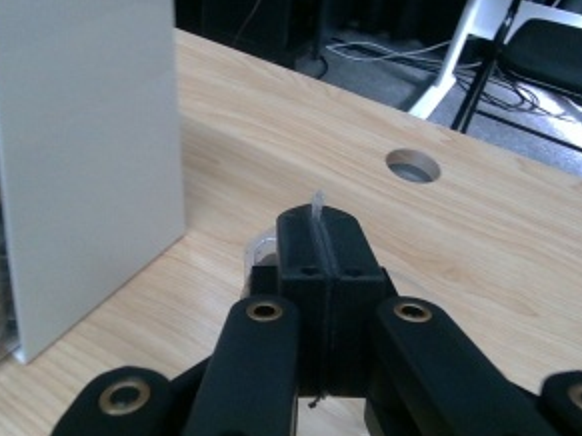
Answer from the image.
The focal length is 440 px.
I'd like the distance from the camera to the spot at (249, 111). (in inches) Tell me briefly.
Close to 16.8 inches.
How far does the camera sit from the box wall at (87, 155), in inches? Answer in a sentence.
The box wall at (87, 155) sits about 7.6 inches away.
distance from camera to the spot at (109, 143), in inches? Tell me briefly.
Close to 8.0 inches.
